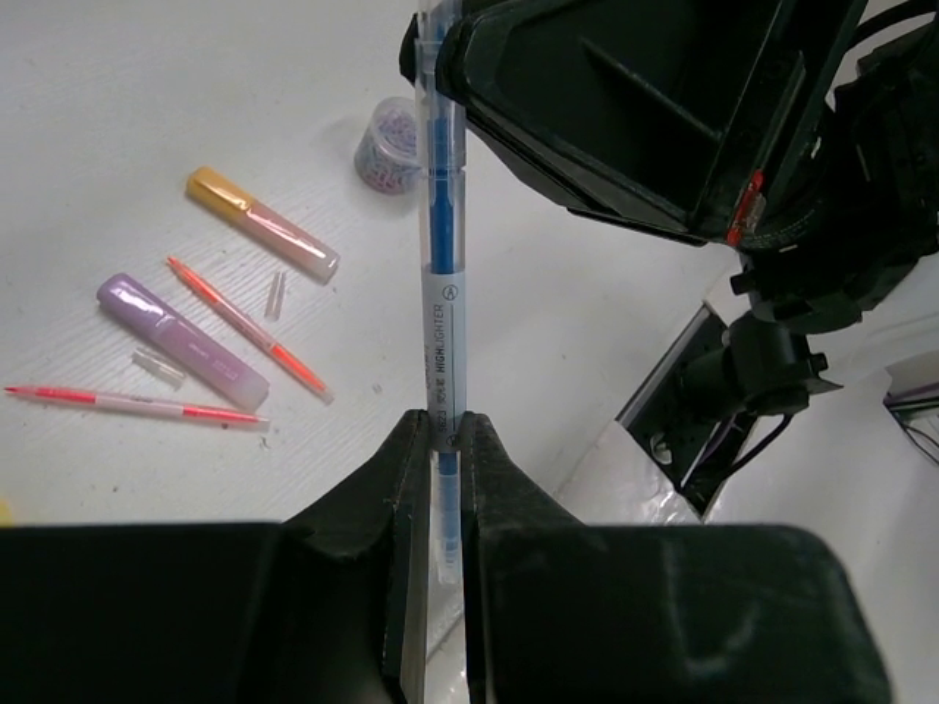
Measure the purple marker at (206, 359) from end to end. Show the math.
Physical span ≈ 12.0 cm
Edge pixels: (104, 284), (262, 401)
Span in pixels = √((262 − 104)² + (401 − 284)²) = 197 px
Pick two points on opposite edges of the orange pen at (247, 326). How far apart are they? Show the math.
Physical span ≈ 14.6 cm
Edge pixels: (167, 261), (334, 398)
Span in pixels = √((334 − 167)² + (398 − 261)²) = 216 px
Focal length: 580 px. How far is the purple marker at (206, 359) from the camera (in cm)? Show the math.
Distance from the camera = focal length × physical span / span in pixels = 580 × 12.0 / 197 = 35.3 cm
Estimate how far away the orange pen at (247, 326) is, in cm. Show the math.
Distance from the camera = focal length × physical span / span in pixels = 580 × 14.6 / 216 = 39.2 cm
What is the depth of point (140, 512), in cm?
33.8
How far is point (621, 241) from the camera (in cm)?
60.4
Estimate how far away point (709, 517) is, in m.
0.535
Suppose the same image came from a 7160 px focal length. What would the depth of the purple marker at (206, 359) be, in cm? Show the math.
Distance from the camera = focal length × physical span / span in pixels = 7160 × 12.0 / 197 = 436.1 cm
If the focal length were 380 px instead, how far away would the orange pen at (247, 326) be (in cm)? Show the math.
Distance from the camera = focal length × physical span / span in pixels = 380 × 14.6 / 216 = 25.7 cm
